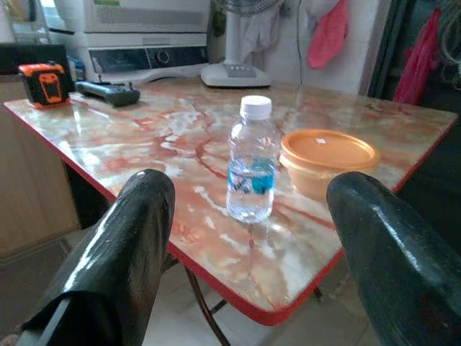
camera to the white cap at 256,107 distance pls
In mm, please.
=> The white cap at 256,107 sits 285 millimeters from the camera.
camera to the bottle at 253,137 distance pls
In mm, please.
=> The bottle at 253,137 sits 295 millimeters from the camera.
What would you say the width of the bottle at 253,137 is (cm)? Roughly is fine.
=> The real width of the bottle at 253,137 is roughly 5 centimeters.
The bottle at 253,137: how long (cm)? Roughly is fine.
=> Based on the photo, the length of the bottle at 253,137 is estimated at 14 centimeters.
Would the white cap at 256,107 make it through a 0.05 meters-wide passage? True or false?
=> True
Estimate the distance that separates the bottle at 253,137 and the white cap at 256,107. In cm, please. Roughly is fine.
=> The vector from the bottle at 253,137 to the white cap at 256,107 has a length of 3 centimeters.
